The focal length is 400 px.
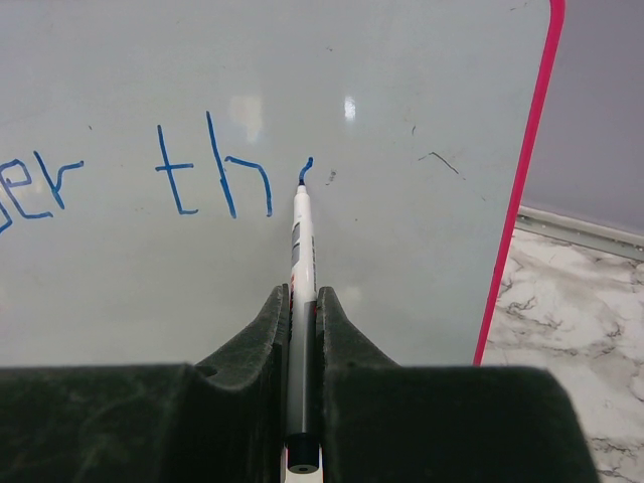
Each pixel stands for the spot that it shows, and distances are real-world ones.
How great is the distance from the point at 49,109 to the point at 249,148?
0.300 ft

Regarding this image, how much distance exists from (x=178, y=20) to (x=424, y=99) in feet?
0.35

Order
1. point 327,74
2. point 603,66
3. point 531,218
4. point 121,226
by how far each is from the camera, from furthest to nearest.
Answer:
point 531,218
point 603,66
point 121,226
point 327,74

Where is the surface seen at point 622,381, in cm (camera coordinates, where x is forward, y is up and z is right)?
(34.4, -12.1, 26.2)

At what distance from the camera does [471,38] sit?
0.16m

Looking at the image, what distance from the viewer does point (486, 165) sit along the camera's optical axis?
0.19 meters

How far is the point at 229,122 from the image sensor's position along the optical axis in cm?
18.1

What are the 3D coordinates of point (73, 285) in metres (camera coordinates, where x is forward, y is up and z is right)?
(0.232, -0.024, -0.149)

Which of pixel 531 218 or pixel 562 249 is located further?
pixel 531 218

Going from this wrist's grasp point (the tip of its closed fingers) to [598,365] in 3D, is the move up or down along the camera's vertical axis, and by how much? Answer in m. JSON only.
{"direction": "down", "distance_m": 0.090}

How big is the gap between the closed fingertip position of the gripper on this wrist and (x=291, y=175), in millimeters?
71

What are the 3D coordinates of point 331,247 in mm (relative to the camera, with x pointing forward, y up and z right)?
(216, -1, 3)

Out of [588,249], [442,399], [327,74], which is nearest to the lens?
[442,399]

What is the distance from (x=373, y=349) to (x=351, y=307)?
0.483ft

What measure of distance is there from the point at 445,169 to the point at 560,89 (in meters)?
0.24

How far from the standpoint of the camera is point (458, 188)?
19.7cm

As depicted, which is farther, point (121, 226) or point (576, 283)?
point (576, 283)

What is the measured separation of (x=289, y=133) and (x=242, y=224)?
0.06 meters

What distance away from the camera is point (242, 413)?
5.2 cm

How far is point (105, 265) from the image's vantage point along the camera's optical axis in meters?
0.22

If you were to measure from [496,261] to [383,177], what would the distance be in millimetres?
84

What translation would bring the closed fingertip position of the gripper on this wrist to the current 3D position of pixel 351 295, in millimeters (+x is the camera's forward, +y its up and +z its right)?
(84, -10, 21)

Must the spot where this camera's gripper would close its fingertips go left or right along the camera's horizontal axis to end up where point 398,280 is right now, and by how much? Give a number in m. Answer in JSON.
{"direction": "right", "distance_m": 0.048}

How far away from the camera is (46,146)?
18.7 cm

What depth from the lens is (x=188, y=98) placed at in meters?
0.17

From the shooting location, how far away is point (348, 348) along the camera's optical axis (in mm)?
92

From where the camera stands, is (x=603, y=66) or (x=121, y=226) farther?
(x=603, y=66)
